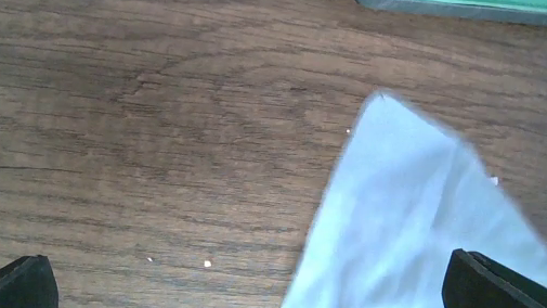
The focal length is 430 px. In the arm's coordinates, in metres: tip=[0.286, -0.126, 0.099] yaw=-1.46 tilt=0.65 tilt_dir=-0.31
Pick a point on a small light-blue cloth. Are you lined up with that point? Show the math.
Small light-blue cloth: pixel (411, 196)
Where the gripper would land, going straight down: (187, 237)
Gap right in the picture ≈ 0.115 m
Gap up in the picture ≈ 0.015 m
Picture right, in the arm's axes = (cos(yaw), sin(yaw)) = (cos(-1.46), sin(-1.46)) = (0.111, -0.994)
Picture up, in the arm's axes = (-sin(yaw), cos(yaw)) = (0.994, 0.111)
Move = gap right × picture right + gap up × picture up = 0.115 × (0.111, -0.994) + 0.015 × (0.994, 0.111) = (0.028, -0.113) m
New position = tip + move = (0.286, -0.126) + (0.028, -0.113) = (0.314, -0.239) m
Distance to move = √(0.028² + (-0.113)²) = 0.116 m
Lined up (within 0.02 m)? 0.116 ≥ 0.02, so no
